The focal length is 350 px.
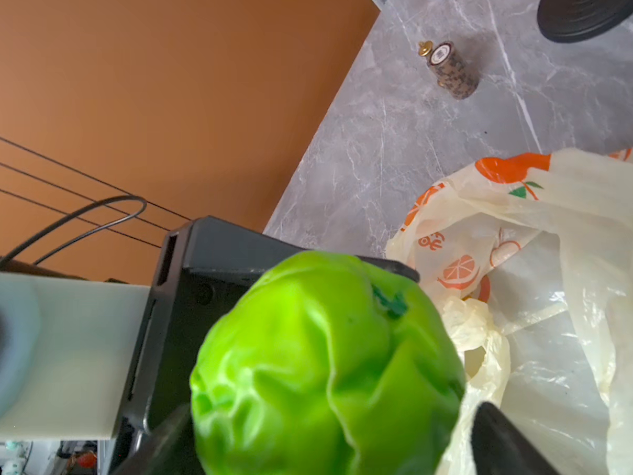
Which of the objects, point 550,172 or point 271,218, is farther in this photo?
point 271,218

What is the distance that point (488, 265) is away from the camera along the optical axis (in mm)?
338

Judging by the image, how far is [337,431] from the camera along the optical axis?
0.214 feet

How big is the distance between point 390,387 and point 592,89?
1.447 feet

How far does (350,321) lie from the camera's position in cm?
6.8

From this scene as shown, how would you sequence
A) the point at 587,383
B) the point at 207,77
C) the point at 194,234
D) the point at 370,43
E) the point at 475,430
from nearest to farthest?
the point at 475,430
the point at 194,234
the point at 587,383
the point at 207,77
the point at 370,43

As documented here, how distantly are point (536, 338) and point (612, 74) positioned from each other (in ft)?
0.887

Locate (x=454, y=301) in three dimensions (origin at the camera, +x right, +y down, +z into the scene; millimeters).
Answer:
(126, 54, 318)

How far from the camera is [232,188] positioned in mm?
754

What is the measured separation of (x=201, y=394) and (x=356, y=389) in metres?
0.036

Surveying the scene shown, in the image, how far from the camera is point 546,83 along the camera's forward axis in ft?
1.298

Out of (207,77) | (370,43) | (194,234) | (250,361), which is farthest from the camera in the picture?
(370,43)

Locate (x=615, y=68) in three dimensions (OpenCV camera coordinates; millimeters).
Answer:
(315, -166, 344)

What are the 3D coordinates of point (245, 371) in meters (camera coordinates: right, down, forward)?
(-0.014, 0.024, 0.071)

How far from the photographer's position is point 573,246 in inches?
9.06

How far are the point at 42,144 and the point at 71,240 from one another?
15.1 centimetres

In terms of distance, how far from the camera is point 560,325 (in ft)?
1.018

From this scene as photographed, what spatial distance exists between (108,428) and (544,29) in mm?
544

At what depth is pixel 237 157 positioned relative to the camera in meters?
0.737

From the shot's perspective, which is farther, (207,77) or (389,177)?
(207,77)

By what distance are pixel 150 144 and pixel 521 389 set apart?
66.3 centimetres

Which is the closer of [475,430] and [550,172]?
[475,430]

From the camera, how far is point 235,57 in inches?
26.57
